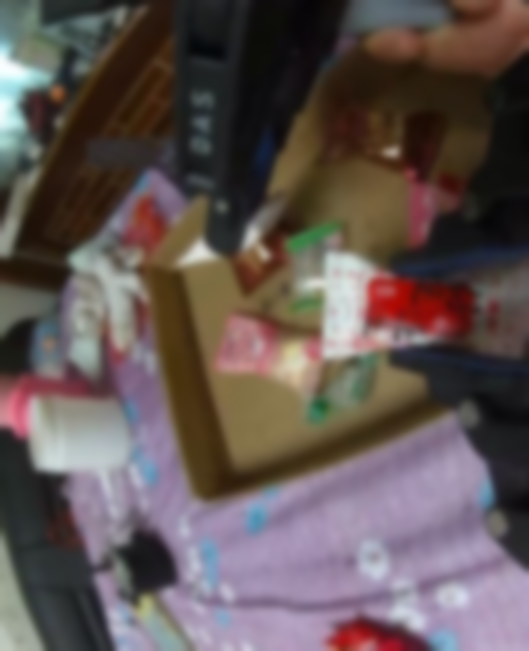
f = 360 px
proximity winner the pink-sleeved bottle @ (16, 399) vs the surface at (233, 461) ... The surface at (233, 461)
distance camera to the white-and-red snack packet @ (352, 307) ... 11.9cm
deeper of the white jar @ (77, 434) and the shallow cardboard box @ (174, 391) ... The white jar
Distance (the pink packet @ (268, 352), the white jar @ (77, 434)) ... 24.6cm
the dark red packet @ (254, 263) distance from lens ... 23.1cm
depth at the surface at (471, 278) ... 10.5cm
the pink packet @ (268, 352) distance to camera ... 21.4cm
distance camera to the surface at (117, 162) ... 24.9cm
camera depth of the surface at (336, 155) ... 18.7cm
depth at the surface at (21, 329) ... 128.3cm
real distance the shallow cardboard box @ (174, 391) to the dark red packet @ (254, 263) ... 11.1cm
